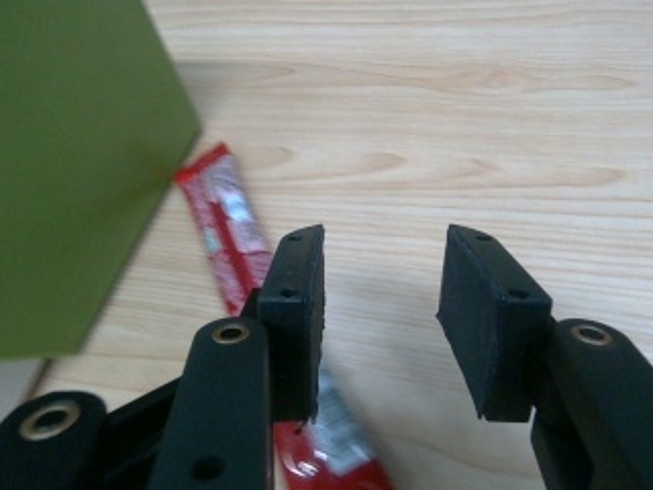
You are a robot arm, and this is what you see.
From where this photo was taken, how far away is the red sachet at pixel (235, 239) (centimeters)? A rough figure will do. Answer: ~17 cm.
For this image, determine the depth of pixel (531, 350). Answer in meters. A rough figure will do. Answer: ~0.07 m.
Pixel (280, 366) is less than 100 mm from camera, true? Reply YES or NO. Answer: YES.
